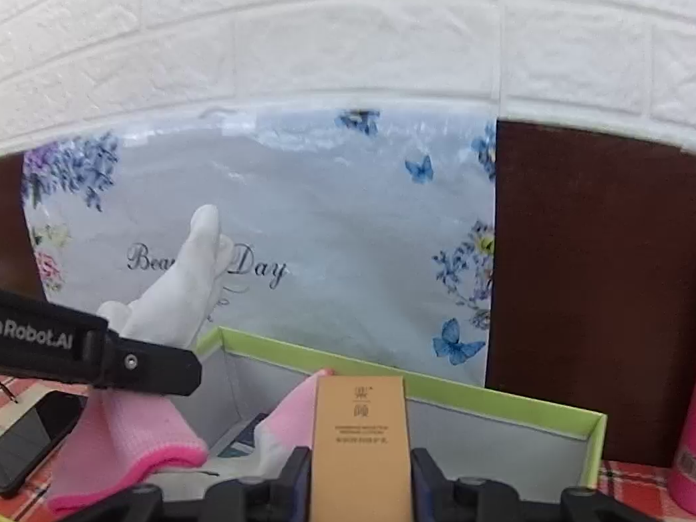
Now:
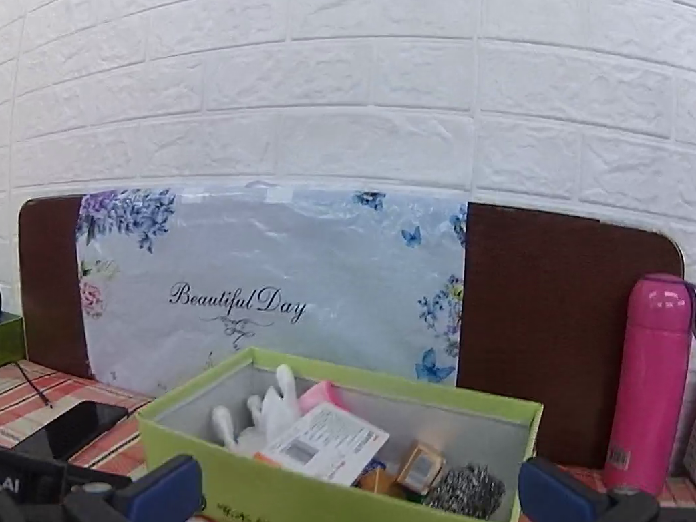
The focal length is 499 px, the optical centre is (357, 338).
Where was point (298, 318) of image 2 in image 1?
[278, 282]
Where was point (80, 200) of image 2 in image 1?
[22, 158]
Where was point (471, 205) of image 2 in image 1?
[501, 123]
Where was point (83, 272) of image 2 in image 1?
[35, 239]
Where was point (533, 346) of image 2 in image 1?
[589, 316]
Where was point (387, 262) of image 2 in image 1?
[387, 205]
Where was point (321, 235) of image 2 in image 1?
[297, 173]
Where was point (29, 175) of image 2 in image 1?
out of view
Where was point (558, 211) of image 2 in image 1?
[622, 132]
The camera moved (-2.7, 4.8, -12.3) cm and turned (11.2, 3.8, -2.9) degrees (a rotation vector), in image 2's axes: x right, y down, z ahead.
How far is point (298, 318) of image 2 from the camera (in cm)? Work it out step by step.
Same point in image 1: (278, 282)
Lens distortion: small
Corrected for the turn = (278, 282) rotated by (-11.2, -3.8, 2.9) degrees = (244, 375)
Parallax in y = 375 − 318 = 57 px
Pixels from centre = 375 − 338 = 37 px
Depth = (focal length × move down − pixels from centre × move ahead) / parallax = (499 × 4.8 − 37 × (-12.3)) / 57 = (2395.2 − (-455.1)) / 57 = 2850.3 / 57 = 50.0 cm
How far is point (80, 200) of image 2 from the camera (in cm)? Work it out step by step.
Same point in image 1: (22, 158)
Lens distortion: too large to triangulate
Depth ≈ 56.5 cm
